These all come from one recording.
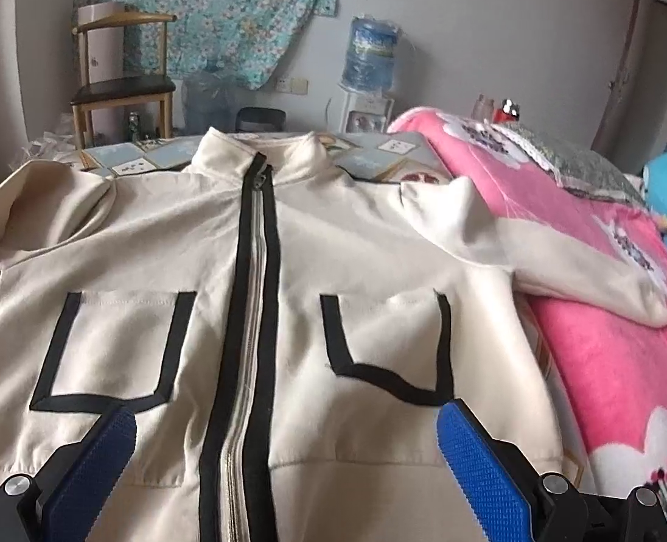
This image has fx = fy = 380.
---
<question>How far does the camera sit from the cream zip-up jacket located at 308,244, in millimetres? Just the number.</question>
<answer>348</answer>
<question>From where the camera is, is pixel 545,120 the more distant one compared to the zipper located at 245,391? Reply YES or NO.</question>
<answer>YES.</answer>
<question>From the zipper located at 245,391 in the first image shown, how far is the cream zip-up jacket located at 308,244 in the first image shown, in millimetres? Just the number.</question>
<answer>167</answer>
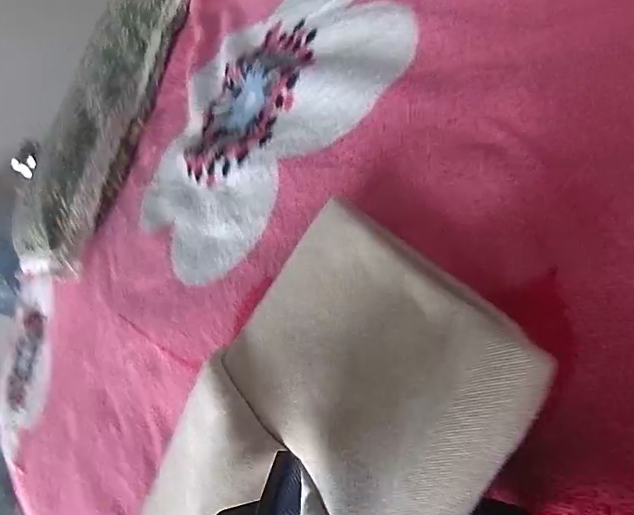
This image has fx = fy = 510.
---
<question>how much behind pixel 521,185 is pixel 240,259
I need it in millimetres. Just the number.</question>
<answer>88</answer>
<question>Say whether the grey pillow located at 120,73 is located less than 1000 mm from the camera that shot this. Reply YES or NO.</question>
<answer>YES.</answer>
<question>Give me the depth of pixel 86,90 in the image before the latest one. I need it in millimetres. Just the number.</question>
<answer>1127</answer>
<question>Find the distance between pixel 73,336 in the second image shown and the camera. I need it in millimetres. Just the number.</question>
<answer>375</answer>
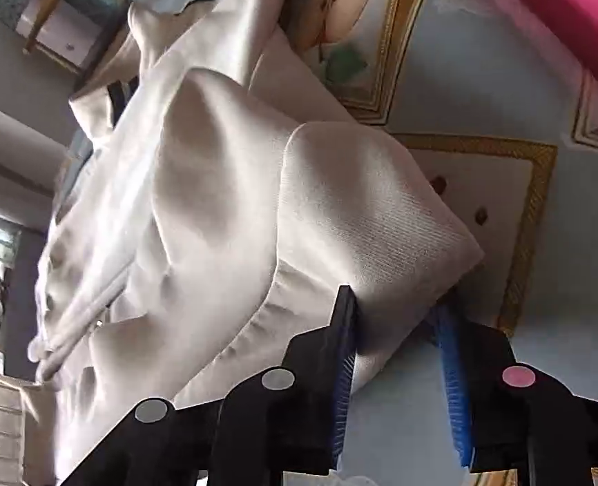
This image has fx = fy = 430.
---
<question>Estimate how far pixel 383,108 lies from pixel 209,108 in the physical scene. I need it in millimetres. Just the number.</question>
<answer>81</answer>
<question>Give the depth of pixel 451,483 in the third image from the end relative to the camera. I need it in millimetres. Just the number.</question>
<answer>191</answer>
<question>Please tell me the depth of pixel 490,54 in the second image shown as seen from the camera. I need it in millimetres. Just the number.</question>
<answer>157</answer>
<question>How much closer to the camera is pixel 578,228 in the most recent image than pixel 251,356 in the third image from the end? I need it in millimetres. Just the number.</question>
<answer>152</answer>
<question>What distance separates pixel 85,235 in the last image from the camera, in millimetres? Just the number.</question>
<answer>365</answer>
